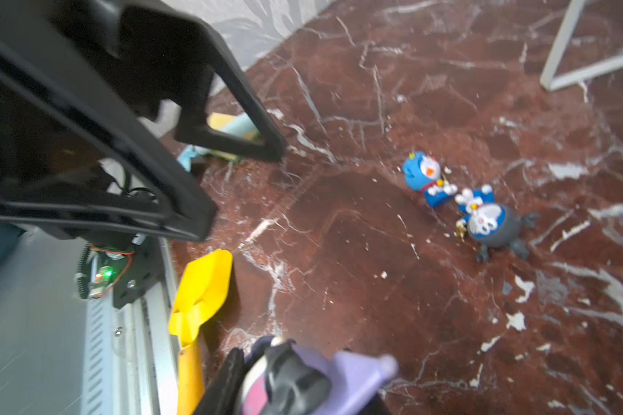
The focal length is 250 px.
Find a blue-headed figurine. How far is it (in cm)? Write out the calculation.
Pixel: (425, 180)
Edge pixels: (409, 156), (445, 202)
Apparent size = sqrt((445 - 409)^2 + (202 - 156)^2) = 58 px
Actual size ≈ 4.8 cm
Distance from the camera = focal length * actual size / apparent size = 250 * 4.8 / 58 = 20.7 cm
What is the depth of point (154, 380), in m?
0.24
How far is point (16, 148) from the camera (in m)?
0.07
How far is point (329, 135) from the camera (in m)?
0.32
